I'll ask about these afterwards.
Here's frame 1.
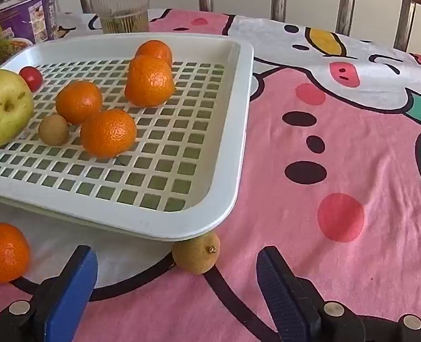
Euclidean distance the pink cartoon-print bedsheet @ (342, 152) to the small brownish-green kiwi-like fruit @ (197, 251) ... 15.5 cm
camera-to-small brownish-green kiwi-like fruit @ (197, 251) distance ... 14.1 cm
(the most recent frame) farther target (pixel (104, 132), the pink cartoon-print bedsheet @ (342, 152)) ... the pink cartoon-print bedsheet @ (342, 152)
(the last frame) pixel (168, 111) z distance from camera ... 24.2 cm
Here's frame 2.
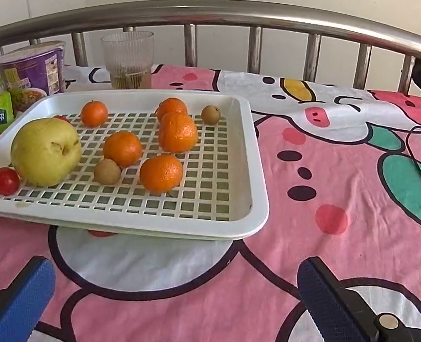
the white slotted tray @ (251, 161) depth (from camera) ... 27.4 cm
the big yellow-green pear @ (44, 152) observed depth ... 23.0 cm
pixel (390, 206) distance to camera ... 28.1 cm
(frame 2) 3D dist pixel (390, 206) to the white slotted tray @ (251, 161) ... 17.2 cm
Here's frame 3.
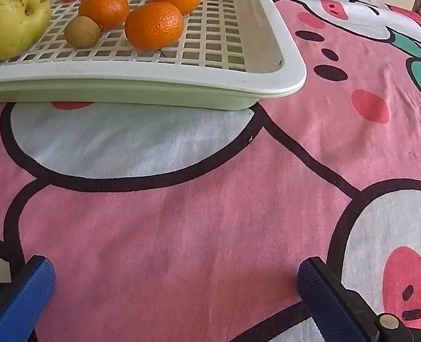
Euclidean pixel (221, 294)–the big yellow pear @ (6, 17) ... 21.1 cm
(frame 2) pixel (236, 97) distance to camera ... 39.7 cm
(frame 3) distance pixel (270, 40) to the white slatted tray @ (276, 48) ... 1.3 cm
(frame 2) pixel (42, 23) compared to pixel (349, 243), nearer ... pixel (349, 243)
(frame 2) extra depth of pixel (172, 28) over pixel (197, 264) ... 128.2 cm
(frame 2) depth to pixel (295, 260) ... 22.7 cm
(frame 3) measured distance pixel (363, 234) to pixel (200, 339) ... 9.4 cm
